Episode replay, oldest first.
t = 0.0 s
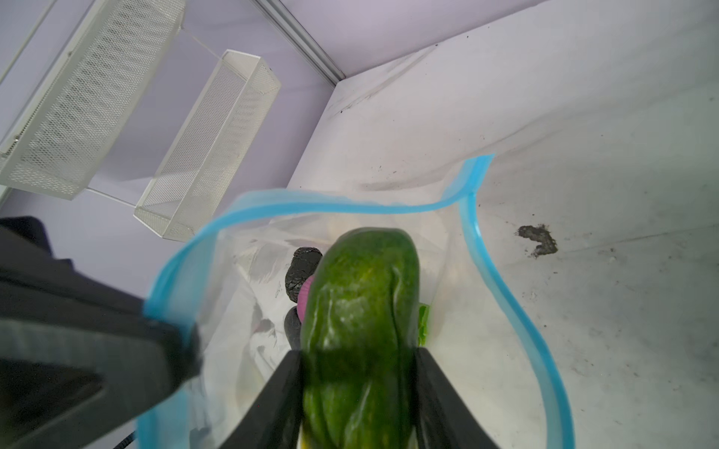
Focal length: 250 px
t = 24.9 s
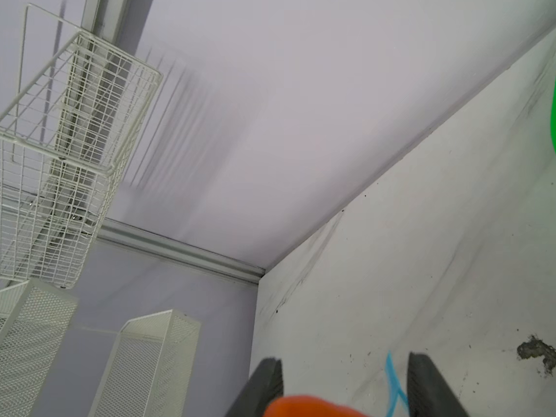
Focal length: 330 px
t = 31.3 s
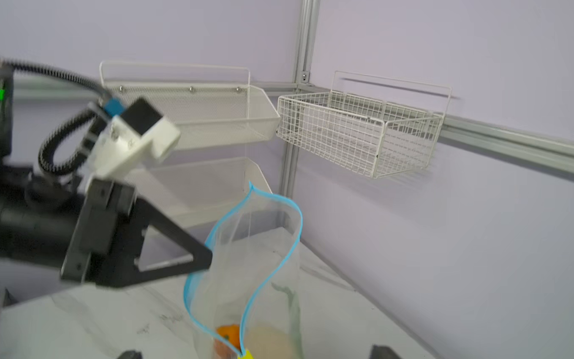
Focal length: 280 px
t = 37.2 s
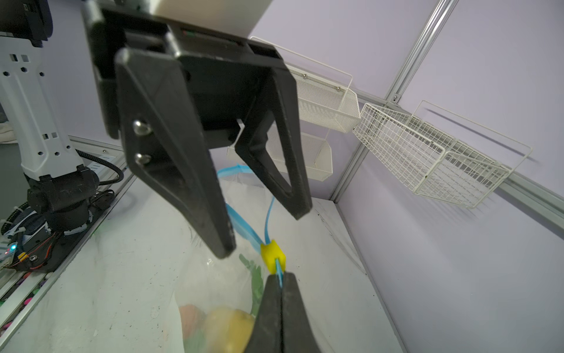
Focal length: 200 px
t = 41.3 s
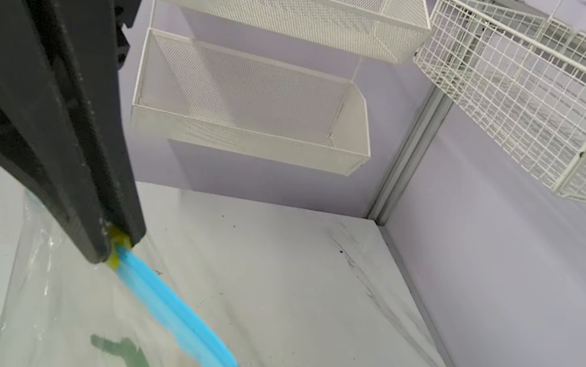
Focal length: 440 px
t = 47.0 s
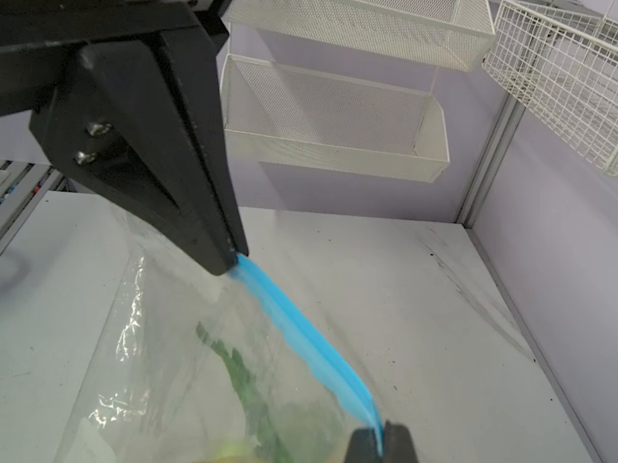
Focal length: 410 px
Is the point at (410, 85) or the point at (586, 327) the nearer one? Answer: the point at (586, 327)
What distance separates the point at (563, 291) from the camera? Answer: 0.557 meters
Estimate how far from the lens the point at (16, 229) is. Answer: 0.626 meters
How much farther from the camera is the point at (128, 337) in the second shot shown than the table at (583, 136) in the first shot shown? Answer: 0.399 meters
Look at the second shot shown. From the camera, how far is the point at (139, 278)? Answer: 0.703 meters
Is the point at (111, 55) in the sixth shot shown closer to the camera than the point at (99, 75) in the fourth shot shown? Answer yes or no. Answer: no
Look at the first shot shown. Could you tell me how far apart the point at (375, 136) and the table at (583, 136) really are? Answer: 0.281 meters
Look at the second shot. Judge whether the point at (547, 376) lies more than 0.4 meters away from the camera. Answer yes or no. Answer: no
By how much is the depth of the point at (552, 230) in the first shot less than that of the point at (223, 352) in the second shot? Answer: 0.496 meters
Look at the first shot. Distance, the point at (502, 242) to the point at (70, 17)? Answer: 0.676 meters
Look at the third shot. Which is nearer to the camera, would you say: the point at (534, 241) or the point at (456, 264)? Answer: the point at (534, 241)
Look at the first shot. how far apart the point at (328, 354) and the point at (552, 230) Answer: 0.214 meters
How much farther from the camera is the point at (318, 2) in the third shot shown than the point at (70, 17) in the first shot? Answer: 0.347 meters
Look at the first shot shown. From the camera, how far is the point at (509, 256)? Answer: 0.220 meters
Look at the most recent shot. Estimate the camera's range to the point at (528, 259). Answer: 0.638 meters
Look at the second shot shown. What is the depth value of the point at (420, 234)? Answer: 0.380 meters
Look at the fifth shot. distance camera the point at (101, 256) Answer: 0.133 meters
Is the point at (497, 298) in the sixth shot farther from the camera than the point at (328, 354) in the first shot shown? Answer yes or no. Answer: yes
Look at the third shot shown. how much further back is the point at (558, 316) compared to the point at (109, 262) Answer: 0.257 meters
